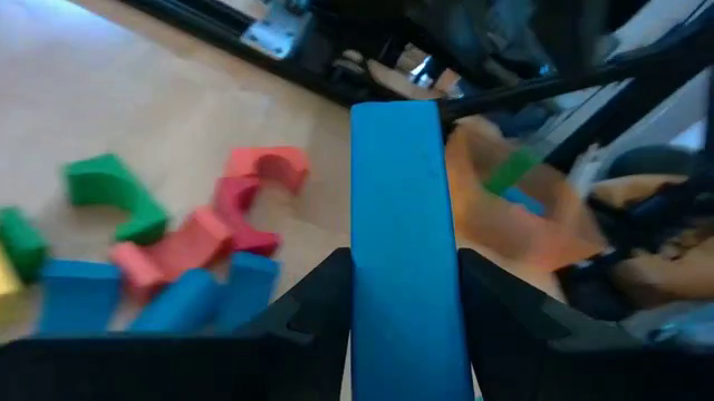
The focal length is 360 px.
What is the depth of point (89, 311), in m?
0.18
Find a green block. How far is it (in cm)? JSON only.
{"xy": [103, 184], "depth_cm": 21.9}
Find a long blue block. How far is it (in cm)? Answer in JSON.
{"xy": [409, 357], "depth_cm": 8.9}
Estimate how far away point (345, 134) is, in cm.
41.6
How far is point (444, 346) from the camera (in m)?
0.09
